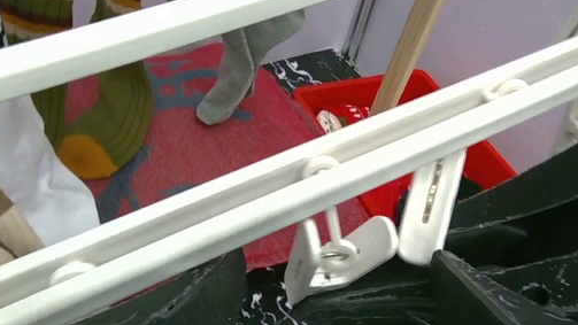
(1) Find a white clip. Give the pixel, then the depth in cm.
Solution: (344, 256), 15.6 centimetres
